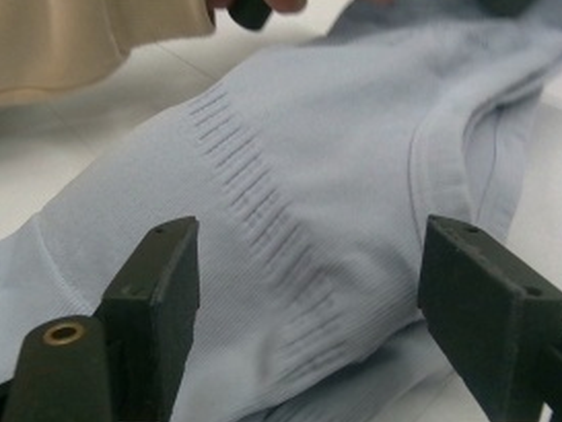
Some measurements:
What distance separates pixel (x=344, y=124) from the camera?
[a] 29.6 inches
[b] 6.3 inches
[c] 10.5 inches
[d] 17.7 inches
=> b
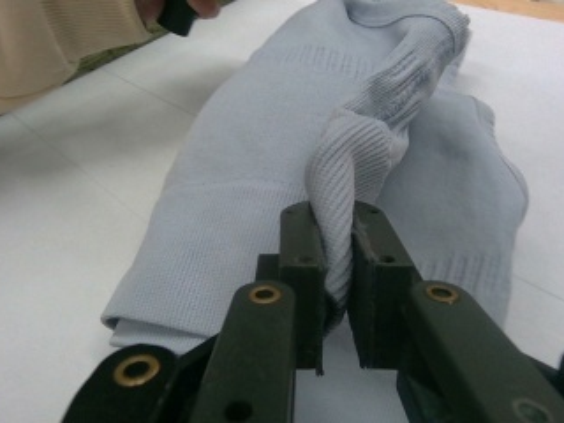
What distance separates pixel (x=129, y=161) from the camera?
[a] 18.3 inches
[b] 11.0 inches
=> b
